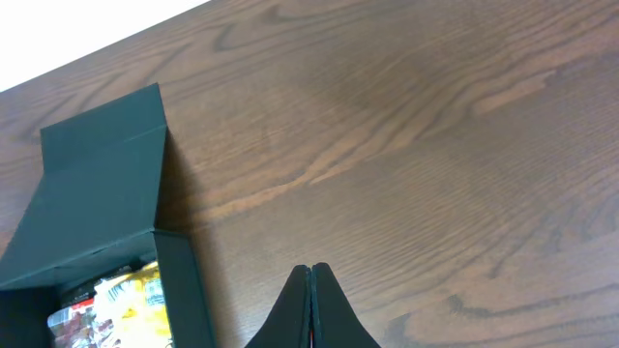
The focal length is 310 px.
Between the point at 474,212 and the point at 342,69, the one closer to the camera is the point at 474,212.
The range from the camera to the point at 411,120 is 16 in.
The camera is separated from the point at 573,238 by 14 in.
